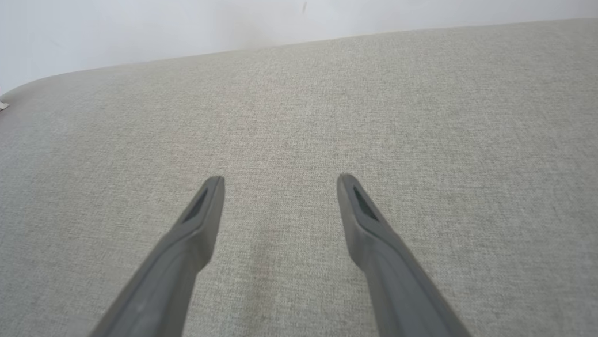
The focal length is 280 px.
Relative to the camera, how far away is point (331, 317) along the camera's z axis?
12.8 cm

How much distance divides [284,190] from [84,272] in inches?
5.21

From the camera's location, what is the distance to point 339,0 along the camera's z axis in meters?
0.475

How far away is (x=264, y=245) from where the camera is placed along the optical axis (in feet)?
0.511

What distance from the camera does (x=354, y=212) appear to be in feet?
0.293

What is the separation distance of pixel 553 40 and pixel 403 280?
32.7 cm

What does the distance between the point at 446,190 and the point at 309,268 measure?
89mm

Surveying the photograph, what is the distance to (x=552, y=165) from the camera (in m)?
0.160

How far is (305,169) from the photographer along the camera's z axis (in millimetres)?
187

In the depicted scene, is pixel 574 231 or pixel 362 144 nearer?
pixel 574 231

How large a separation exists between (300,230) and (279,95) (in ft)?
0.468

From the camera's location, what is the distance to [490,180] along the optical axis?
0.160 m

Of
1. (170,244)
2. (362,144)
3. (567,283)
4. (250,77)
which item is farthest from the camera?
(250,77)

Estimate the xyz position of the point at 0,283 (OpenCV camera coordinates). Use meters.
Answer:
(-0.198, 0.076, 0.170)

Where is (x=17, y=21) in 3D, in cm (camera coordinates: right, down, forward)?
(-64.7, -34.0, 60.4)

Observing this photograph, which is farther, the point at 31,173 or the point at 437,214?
the point at 31,173

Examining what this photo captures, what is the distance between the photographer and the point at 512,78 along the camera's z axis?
22.2 centimetres

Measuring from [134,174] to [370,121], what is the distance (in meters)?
0.184

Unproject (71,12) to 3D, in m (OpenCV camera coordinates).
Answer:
(-0.483, -0.331, 0.572)

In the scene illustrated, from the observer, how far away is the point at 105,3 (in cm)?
54.5

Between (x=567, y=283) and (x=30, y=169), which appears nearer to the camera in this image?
(x=567, y=283)

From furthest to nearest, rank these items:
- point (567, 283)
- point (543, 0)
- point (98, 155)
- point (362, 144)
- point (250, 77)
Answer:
point (543, 0), point (250, 77), point (98, 155), point (362, 144), point (567, 283)

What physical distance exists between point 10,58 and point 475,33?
3.340 ft
